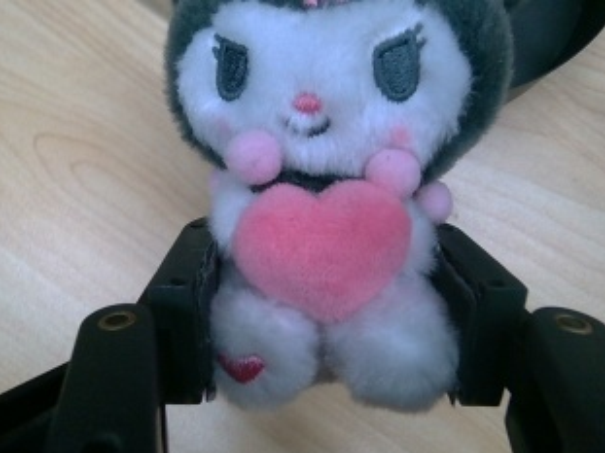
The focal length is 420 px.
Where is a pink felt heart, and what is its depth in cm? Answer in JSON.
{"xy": [320, 245], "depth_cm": 6.2}
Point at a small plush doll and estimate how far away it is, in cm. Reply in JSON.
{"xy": [337, 96], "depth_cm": 6.8}
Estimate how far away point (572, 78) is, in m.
0.190
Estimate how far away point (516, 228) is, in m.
0.183
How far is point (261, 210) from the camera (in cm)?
6.6
